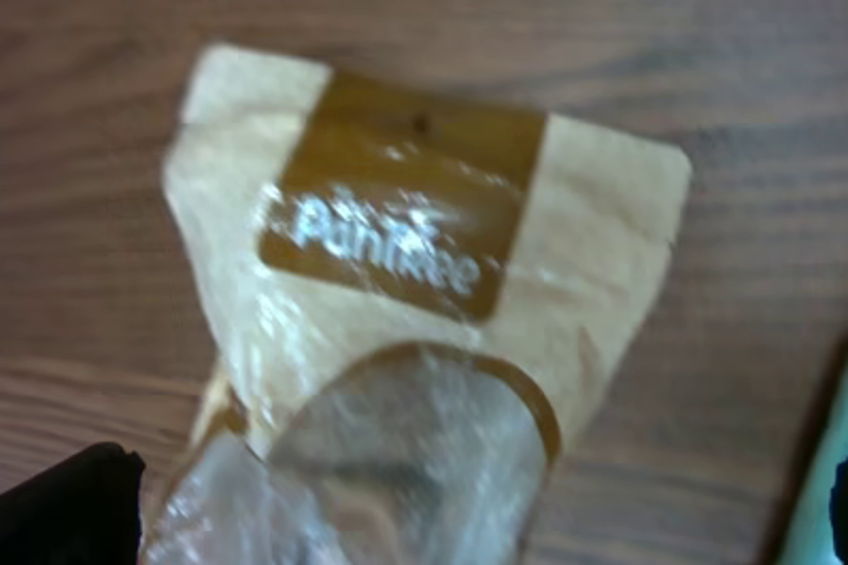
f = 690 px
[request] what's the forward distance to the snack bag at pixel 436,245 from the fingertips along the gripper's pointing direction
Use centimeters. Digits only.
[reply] 10.2
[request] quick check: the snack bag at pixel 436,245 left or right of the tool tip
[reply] left
